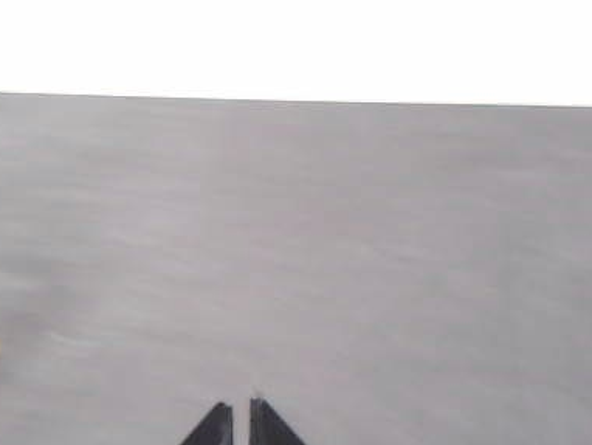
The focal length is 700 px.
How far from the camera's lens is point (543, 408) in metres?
0.373

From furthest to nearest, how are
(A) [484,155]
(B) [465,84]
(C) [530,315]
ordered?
1. (B) [465,84]
2. (A) [484,155]
3. (C) [530,315]

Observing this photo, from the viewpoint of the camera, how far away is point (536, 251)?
0.503 meters

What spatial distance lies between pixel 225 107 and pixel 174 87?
0.187 feet

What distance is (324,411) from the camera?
0.363 m

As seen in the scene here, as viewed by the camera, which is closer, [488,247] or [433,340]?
[433,340]

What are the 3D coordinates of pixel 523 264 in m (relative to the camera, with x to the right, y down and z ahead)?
(0.153, 0.029, 0.489)

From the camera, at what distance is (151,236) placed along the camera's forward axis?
0.508 metres

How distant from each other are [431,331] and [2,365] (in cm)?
25.1

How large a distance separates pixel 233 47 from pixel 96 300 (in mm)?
354

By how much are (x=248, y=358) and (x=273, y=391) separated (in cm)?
3.0

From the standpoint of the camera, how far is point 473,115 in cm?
72.9

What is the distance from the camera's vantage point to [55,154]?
0.627 meters

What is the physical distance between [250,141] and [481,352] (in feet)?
1.092

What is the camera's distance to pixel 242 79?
2.360 ft

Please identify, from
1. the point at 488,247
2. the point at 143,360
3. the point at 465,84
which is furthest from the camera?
the point at 465,84

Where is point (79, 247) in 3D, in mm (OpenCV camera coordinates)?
(-156, 18, 492)

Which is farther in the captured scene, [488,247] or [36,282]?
[488,247]

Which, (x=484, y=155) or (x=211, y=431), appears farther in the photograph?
(x=484, y=155)

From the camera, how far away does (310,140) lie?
67.1 cm

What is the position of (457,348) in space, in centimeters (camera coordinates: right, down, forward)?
(9.3, 7.3, 41.1)

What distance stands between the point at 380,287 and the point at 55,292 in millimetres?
213

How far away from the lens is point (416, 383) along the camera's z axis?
1.259ft
